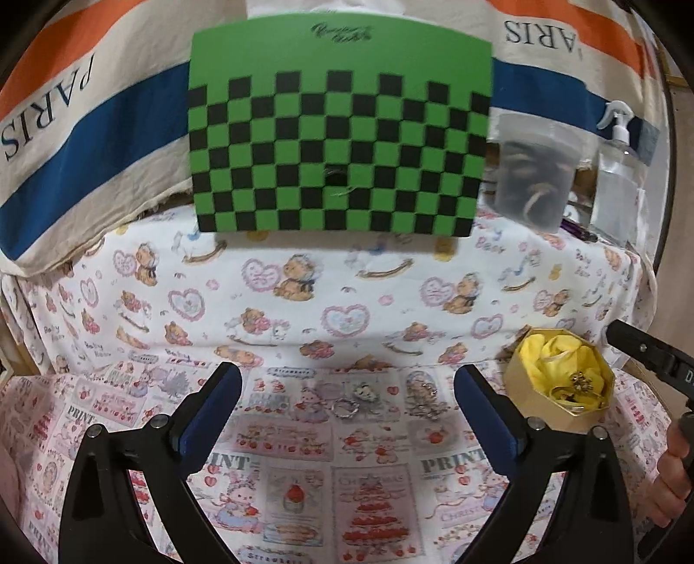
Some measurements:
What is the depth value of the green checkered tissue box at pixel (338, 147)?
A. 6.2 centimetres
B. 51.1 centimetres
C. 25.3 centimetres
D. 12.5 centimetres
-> D
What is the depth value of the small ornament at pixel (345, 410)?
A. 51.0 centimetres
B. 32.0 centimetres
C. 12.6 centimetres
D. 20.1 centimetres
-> D
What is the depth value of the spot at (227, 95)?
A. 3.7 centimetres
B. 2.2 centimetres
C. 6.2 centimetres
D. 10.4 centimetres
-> D
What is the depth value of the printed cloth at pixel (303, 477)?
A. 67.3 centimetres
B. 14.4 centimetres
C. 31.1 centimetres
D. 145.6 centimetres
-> B
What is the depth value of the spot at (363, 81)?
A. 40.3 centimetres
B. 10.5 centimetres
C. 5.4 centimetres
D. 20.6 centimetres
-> B
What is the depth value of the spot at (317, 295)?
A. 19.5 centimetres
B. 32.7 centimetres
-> A
